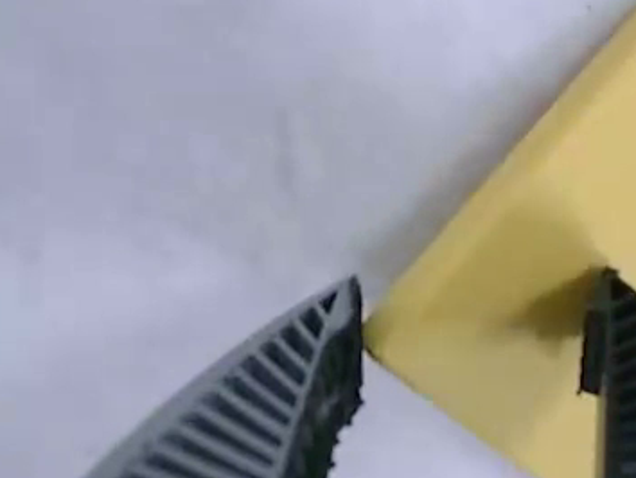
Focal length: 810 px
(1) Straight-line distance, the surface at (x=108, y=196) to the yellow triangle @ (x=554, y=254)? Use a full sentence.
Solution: Measured in 3D, the distance from the surface at (x=108, y=196) to the yellow triangle @ (x=554, y=254) is 0.068m.
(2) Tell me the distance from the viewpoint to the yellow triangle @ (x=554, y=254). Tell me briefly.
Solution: Measured from the camera, the yellow triangle @ (x=554, y=254) is 0.116m away.
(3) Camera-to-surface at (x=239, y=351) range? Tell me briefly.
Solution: The surface at (x=239, y=351) appears at a camera distance of 0.107m.
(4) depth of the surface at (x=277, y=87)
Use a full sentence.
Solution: Judging by eye, the surface at (x=277, y=87) is 0.120m from the camera.
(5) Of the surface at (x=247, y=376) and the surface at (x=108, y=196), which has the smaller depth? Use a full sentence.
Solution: Looking at the surface at (x=247, y=376) and the surface at (x=108, y=196), the camera sits closer to the surface at (x=247, y=376).
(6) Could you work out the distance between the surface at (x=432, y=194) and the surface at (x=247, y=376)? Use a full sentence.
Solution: The vector from the surface at (x=432, y=194) to the surface at (x=247, y=376) has a length of 0.041m.
